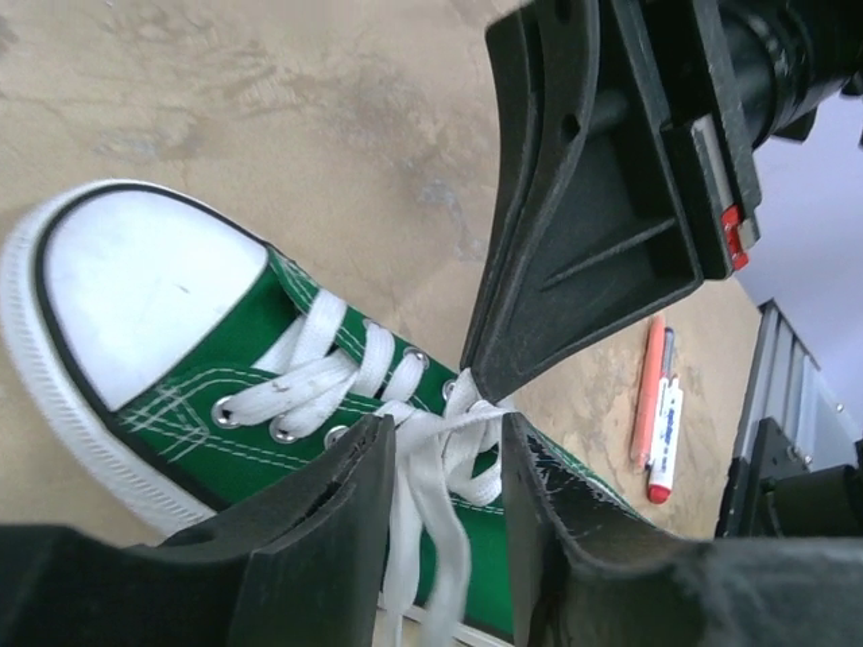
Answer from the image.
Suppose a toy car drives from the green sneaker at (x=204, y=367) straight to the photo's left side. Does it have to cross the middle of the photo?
No.
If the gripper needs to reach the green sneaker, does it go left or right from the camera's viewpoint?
Left.
